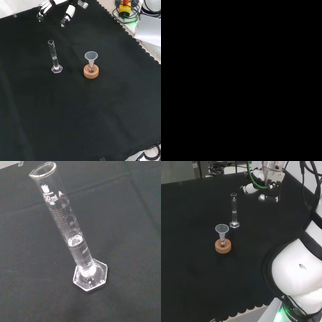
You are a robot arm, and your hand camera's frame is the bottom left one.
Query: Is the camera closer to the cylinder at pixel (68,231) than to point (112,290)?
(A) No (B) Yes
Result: (B)
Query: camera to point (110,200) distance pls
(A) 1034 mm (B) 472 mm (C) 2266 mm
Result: (B)
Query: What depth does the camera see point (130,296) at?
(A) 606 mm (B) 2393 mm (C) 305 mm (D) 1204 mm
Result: (C)
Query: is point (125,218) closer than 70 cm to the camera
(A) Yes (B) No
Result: (A)
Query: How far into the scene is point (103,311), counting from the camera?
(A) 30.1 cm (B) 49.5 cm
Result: (A)
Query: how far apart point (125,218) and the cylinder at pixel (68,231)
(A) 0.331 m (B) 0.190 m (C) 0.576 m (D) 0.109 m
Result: (B)
